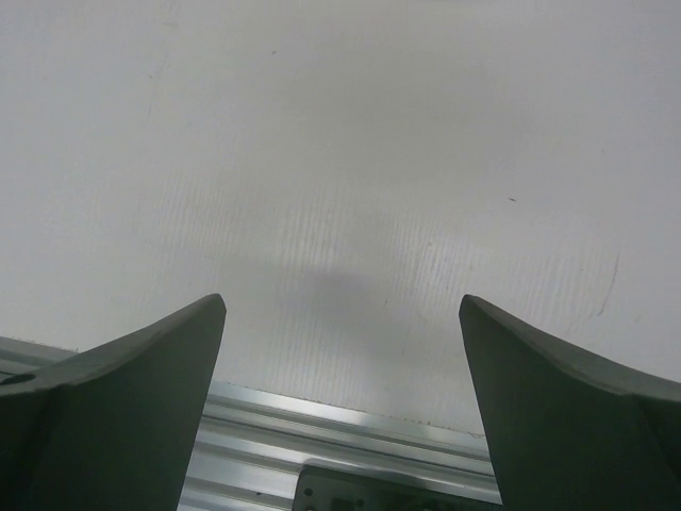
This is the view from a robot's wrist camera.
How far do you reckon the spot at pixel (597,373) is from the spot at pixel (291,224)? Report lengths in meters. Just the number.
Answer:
0.259
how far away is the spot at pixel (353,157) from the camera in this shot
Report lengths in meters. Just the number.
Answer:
0.316
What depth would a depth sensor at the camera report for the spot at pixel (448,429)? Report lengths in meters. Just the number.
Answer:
0.317
